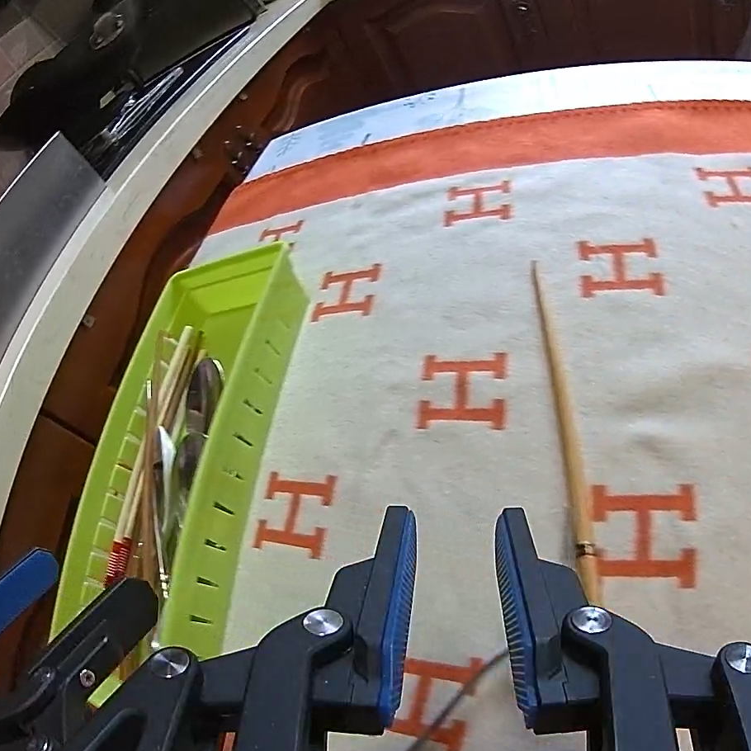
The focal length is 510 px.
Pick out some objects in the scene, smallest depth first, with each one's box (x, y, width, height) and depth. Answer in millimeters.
1. wooden chopstick: [531, 261, 72, 345], 195 mm
2. wooden chopstick: [118, 357, 47, 323], 258 mm
3. metal spoon: [155, 426, 22, 122], 264 mm
4. green plastic basket: [51, 243, 257, 415], 354 mm

